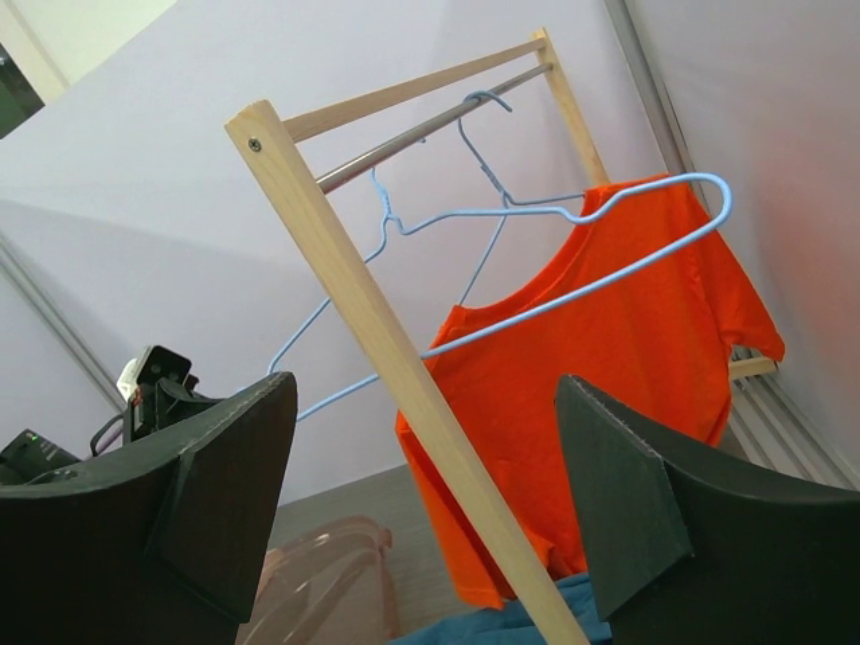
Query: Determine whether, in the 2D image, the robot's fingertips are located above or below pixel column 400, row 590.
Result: Above
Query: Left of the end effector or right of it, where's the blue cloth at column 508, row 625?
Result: Right
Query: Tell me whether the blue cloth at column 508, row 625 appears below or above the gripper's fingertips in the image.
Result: Below
